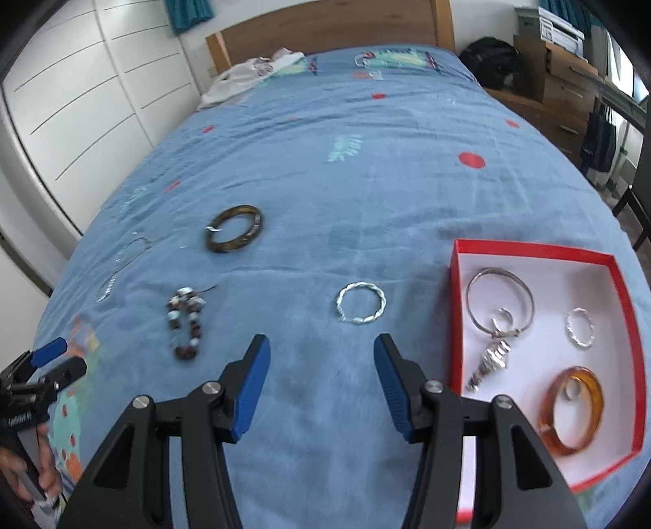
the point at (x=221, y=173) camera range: 39.8 cm.
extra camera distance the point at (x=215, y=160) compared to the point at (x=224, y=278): 20.2 cm.
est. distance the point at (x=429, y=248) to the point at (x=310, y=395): 16.4 cm.
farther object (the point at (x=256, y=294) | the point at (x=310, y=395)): The point at (x=256, y=294).
